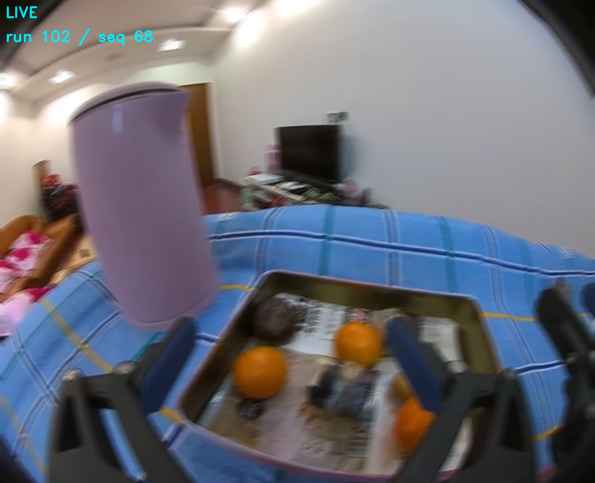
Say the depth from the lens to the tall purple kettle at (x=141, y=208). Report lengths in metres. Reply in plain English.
0.15 meters.
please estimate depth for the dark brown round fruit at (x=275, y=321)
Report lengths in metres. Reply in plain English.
I'd say 0.18 meters.
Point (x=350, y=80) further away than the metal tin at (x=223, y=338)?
yes
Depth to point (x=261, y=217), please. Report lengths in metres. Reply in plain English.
0.31 meters from the camera.
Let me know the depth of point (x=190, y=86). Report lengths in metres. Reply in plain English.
It's 2.98 meters away.
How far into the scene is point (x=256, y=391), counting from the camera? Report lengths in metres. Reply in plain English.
Depth: 0.13 meters.
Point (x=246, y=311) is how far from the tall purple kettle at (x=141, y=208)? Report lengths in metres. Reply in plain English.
Best guess: 0.12 meters.
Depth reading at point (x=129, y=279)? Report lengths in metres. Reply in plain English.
0.17 meters or so.
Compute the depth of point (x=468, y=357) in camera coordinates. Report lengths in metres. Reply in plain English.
It's 0.14 meters away.
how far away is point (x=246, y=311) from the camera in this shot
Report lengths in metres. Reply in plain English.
I'd estimate 0.17 meters.
